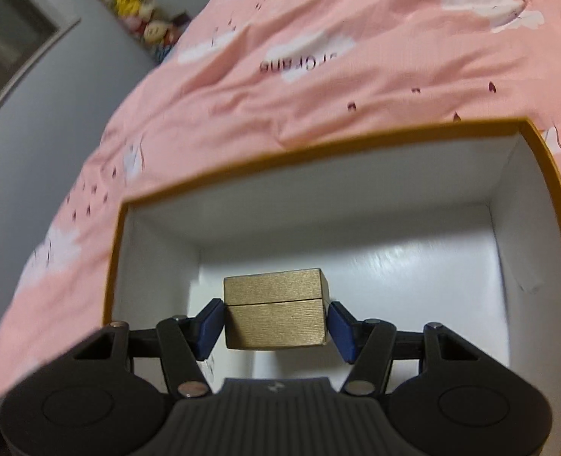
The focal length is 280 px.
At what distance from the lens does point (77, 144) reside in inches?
46.16

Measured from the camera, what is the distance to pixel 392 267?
22.3 centimetres

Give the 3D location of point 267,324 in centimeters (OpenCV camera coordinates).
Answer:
(-0.6, 4.5, 12.7)

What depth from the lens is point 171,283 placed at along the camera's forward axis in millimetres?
252

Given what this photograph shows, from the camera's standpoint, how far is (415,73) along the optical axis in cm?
27.3

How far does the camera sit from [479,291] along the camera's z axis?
185 millimetres

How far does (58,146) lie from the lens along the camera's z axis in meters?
1.059

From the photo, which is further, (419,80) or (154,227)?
(419,80)

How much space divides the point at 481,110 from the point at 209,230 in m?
0.317

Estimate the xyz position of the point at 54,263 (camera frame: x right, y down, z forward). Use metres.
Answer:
(-0.333, 0.049, 0.318)

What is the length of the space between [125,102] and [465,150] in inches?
23.06

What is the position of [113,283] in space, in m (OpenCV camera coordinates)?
(-0.129, 0.041, 0.189)

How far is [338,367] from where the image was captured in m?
0.205

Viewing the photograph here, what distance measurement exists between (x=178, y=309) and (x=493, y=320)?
0.929 feet

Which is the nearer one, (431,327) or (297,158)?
(431,327)

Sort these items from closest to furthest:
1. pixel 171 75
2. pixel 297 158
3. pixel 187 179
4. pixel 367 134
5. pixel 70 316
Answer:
pixel 367 134, pixel 297 158, pixel 187 179, pixel 70 316, pixel 171 75

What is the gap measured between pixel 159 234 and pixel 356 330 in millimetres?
206

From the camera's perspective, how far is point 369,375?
6.1cm

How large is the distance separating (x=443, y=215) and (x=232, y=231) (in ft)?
0.631

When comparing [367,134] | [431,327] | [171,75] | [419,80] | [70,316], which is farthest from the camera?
[171,75]

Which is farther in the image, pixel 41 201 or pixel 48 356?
pixel 41 201

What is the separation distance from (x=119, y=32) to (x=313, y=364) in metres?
2.116

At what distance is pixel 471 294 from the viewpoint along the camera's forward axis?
0.187 meters
